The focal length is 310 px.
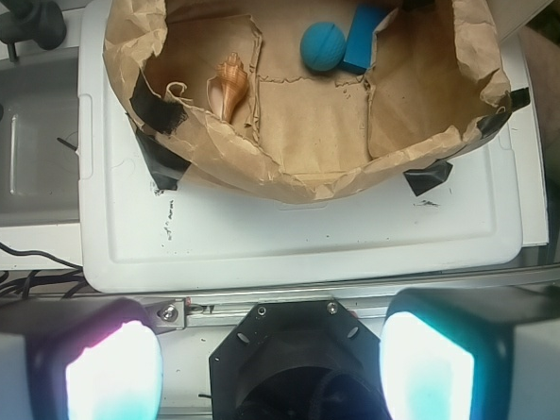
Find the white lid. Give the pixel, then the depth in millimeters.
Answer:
(301,242), 276 millimeters

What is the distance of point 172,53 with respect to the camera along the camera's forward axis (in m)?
0.278

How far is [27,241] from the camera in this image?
0.272 meters

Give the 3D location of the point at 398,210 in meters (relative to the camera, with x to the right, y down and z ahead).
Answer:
(0.106, 0.001, 0.282)

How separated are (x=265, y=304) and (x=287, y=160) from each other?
0.409 ft

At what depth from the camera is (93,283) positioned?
0.263 m

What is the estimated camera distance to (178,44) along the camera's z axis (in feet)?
0.913

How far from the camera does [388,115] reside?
28.3 centimetres

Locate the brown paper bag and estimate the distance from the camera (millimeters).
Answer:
(256,171), 149 millimeters

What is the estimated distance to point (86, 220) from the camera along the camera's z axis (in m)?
0.267

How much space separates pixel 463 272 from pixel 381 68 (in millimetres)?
199

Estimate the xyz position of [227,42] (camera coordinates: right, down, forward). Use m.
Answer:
(-0.048, -0.156, 0.281)

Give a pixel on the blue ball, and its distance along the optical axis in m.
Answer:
(322, 46), 0.263 m

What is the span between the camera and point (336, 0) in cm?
28.7

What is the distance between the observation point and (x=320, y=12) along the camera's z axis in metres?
0.288

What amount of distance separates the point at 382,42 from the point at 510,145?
15.4 centimetres

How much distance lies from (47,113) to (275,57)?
0.778 ft
